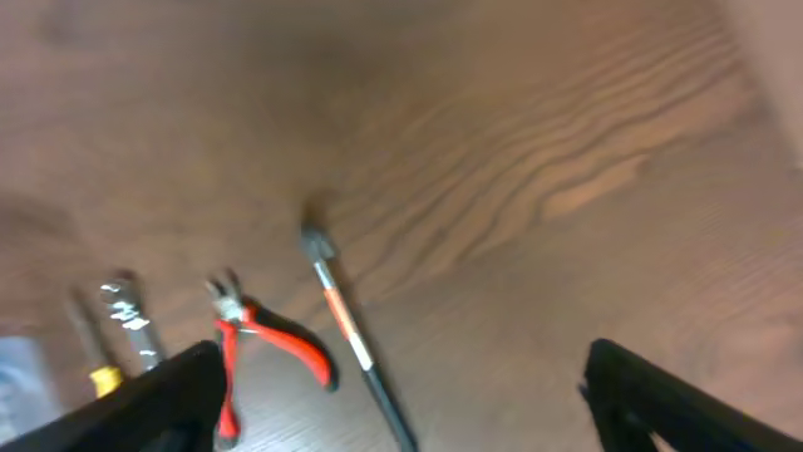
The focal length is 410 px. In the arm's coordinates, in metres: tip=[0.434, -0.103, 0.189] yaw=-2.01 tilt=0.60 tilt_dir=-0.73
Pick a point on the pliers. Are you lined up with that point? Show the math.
Pliers: at (244, 315)
Spot straight below the gripper: (346, 313)
Error right in the picture ~ -0.069 m
Error up in the picture ~ -0.001 m
Picture right, in the arm's axes = (cos(yaw), sin(yaw)) = (cos(-2.01), sin(-2.01)) = (-0.425, -0.905)
Picture up, in the arm's axes = (-sin(yaw), cos(yaw)) = (0.905, -0.425)
Move = error right * picture right + error up * picture up = -0.069 * (-0.425, -0.905) + (-0.001) * (0.905, -0.425) = (0.028, 0.063) m
Target = tip + move = (0.434, -0.103) + (0.028, 0.063) = (0.462, -0.040) m
Length of the move = sqrt(0.028**2 + 0.063**2) = 0.069 m
Lined up (within 0.02 m)? 0.069 >= 0.02, so no
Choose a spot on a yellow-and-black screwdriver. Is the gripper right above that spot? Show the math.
Yellow-and-black screwdriver: at (107, 376)
Spot straight below the gripper: (346, 313)
Error right in the picture ~ -0.148 m
Error up in the picture ~ -0.038 m
Picture right, in the arm's axes = (cos(yaw), sin(yaw)) = (cos(-2.01), sin(-2.01)) = (-0.425, -0.905)
Picture up, in the arm's axes = (-sin(yaw), cos(yaw)) = (0.905, -0.425)
Move = error right * picture right + error up * picture up = -0.148 * (-0.425, -0.905) + (-0.038) * (0.905, -0.425) = (0.029, 0.150) m
Target = tip + move = (0.434, -0.103) + (0.029, 0.150) = (0.463, 0.047) m
Length of the move = sqrt(0.029**2 + 0.150**2) = 0.153 m
Lined up (within 0.02 m)? 0.153 >= 0.02, so no
